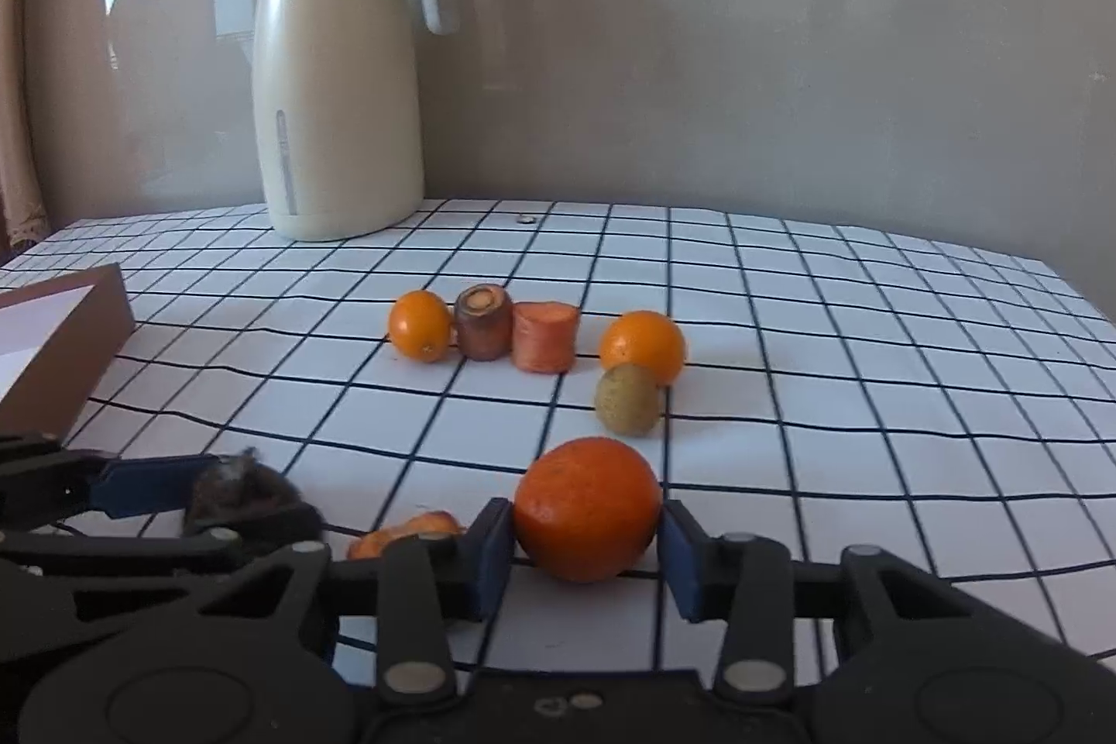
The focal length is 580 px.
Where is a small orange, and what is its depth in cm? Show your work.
Location: (417, 315)
Edge pixels: (419, 290), (419, 361)
Size in the image = 361 - 290 = 71 px
Physical size ≈ 3.3 cm
Distance from the camera = focal length · physical size / size in the image = 580 · 3.3 / 71 = 27.0 cm
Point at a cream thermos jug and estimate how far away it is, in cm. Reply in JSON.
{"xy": [336, 109], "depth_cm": 34.8}
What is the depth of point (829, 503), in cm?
19.5
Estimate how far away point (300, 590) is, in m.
0.073
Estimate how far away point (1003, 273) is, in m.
0.396
